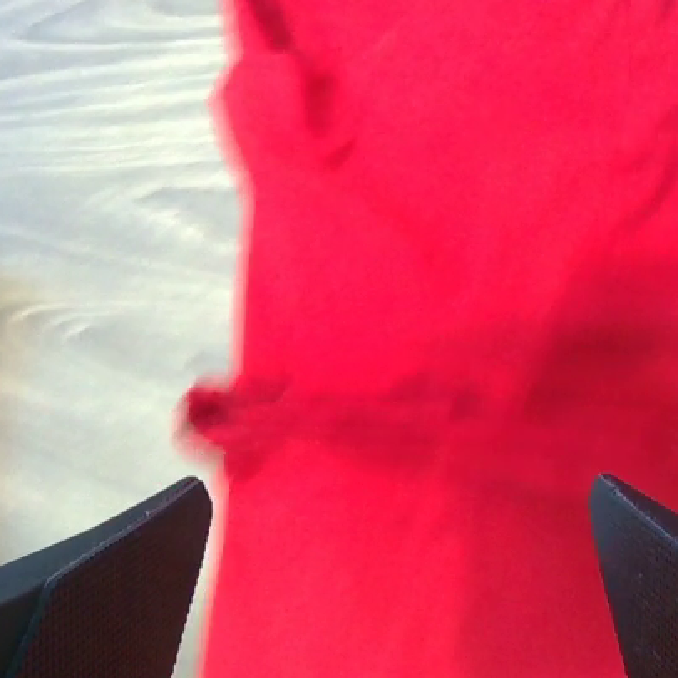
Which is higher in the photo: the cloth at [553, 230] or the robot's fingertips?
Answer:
The cloth at [553, 230] is higher in the photo.
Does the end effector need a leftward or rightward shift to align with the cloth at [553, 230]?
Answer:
Looks like right.
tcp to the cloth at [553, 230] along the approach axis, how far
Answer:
4.0 in.
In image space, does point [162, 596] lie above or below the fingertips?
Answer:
In the image, point [162, 596] is below the fingertips.
